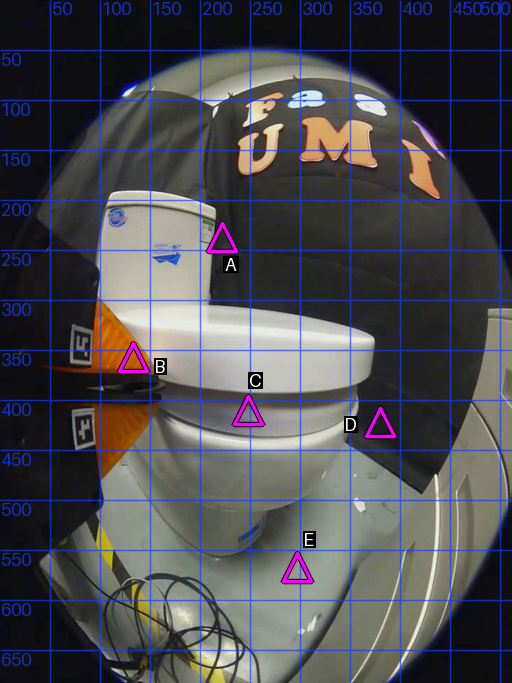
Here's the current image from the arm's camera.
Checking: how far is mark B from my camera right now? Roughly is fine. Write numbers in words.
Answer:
eleven centimetres
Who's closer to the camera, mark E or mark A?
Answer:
mark E
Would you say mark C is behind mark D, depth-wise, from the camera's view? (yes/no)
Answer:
no
